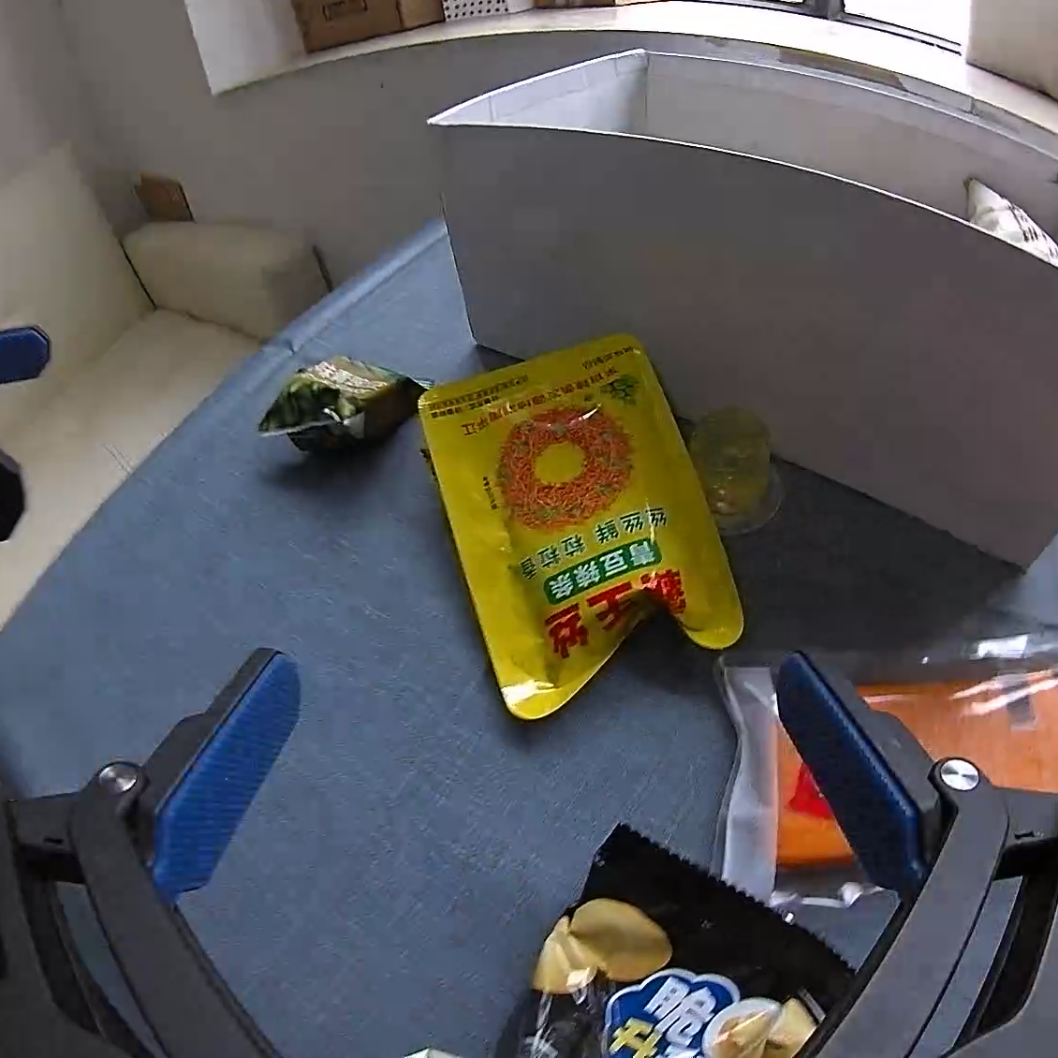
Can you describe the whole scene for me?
A gripper with blue-padded fingers is open over a table with a blue-grey covering, where several packaged items are scattered. A long, open-topped pale box stands at the back of the table. Behind it are a cream-coloured seat and a window ledge with boxes on it.

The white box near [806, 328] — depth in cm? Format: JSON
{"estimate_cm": 17.0}

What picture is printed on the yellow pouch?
It shows a ring of reddish-orange shreds with green bits mixed in.

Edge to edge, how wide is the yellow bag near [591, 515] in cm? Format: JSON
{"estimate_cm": 8.3}

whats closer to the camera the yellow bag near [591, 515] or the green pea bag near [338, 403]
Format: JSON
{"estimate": "yellow bag"}

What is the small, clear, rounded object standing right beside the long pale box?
It looks like a small see-through plastic cup or tub with a wider rim at its base.

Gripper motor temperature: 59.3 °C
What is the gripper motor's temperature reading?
59.3 °C

